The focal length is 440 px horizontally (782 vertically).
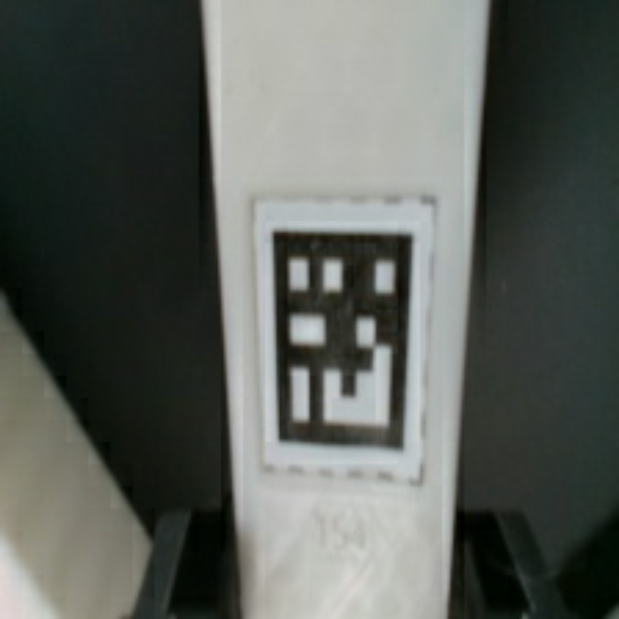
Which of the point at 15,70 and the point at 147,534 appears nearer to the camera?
the point at 15,70

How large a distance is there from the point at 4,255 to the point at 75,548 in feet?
0.153

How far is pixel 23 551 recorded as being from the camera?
0.097 m

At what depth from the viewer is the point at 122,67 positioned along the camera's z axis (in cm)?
10.4

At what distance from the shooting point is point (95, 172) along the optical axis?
0.357 ft

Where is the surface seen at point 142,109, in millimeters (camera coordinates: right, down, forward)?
(-41, -27, 106)

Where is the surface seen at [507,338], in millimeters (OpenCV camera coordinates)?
(52, 5, 118)

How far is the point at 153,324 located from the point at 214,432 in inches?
0.93

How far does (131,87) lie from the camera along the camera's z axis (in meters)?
0.105

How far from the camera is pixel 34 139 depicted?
10.7cm

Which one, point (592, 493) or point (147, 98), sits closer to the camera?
point (147, 98)

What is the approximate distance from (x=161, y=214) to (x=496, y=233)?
85 mm

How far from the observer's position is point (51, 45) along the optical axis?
10.3 cm

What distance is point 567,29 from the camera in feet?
0.333

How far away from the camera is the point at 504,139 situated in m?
0.107

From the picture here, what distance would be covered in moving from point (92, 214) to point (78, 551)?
0.047 metres

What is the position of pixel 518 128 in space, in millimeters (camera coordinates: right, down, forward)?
(49, -24, 106)

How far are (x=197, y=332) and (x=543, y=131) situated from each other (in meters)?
0.092

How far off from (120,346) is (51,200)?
27 millimetres

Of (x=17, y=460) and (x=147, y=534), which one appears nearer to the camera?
(x=17, y=460)

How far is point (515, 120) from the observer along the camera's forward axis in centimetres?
10.6
